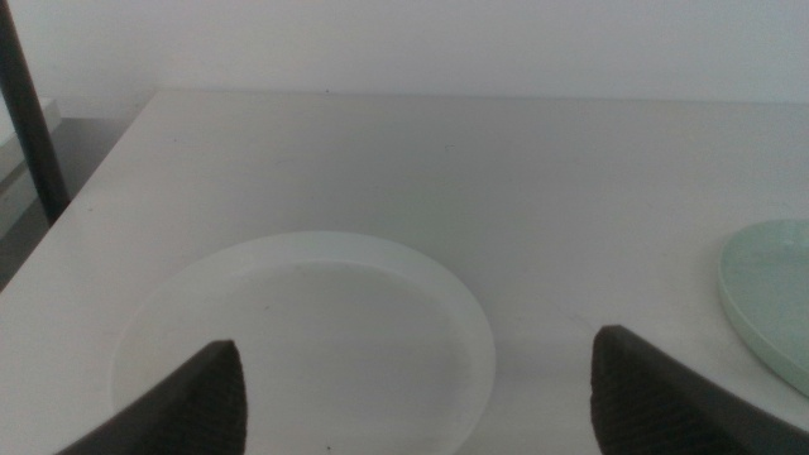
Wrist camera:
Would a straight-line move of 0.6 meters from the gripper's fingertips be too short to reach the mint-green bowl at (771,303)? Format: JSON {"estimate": false}
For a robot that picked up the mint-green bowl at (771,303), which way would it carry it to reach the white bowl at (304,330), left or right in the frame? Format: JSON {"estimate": "left"}
